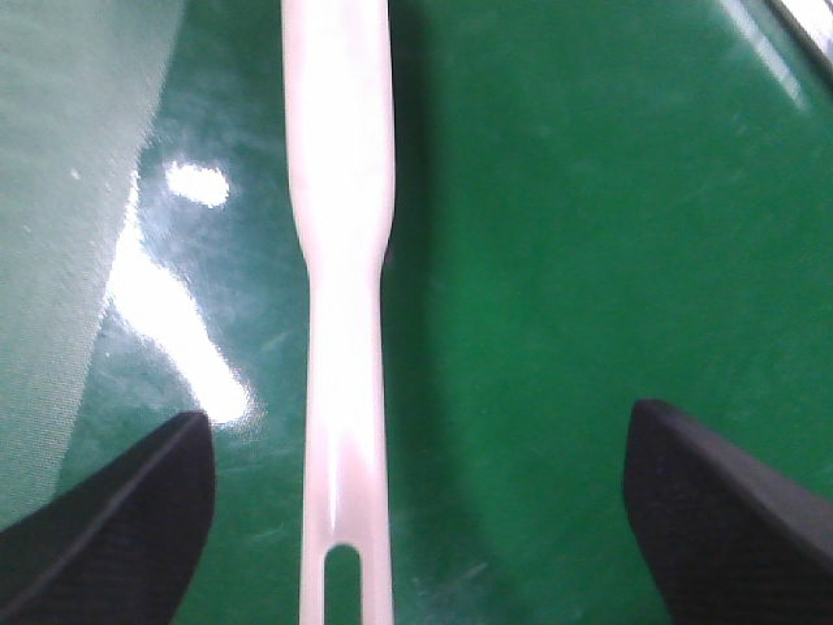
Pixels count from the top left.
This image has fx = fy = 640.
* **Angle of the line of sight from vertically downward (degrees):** 8 deg
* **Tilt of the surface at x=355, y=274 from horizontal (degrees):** 8 deg
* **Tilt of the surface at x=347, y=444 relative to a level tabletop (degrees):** 27 deg
